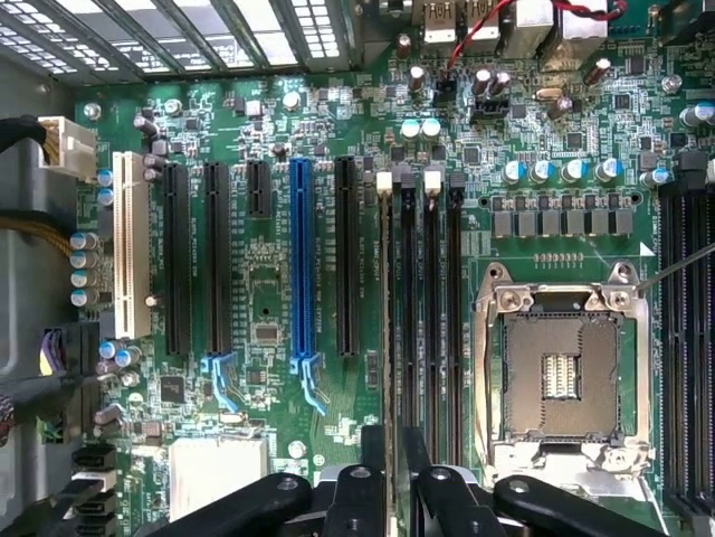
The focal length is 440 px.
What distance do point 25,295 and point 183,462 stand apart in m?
0.105

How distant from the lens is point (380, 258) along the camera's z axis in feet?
0.672

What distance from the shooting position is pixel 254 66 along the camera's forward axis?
203 mm

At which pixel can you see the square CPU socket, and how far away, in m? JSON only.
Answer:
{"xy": [561, 374], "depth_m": 0.198}

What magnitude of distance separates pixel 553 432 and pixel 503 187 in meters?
0.113

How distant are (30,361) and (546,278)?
23.7cm

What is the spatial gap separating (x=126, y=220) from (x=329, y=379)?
4.68 inches

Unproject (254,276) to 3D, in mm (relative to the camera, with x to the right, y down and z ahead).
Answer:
(-49, 1, 211)

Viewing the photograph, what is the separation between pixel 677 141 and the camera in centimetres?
19.3

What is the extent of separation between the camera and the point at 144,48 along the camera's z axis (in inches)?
7.35

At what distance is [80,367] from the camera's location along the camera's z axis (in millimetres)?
203

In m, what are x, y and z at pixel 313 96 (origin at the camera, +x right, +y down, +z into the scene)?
(-0.021, -0.084, 0.208)

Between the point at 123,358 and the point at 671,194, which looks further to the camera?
the point at 123,358

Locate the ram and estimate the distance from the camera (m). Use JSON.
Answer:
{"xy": [389, 336], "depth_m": 0.203}

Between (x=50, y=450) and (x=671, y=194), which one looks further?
(x=50, y=450)

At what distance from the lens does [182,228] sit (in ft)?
0.686

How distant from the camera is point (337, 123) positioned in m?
0.208

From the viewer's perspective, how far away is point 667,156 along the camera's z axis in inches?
7.65
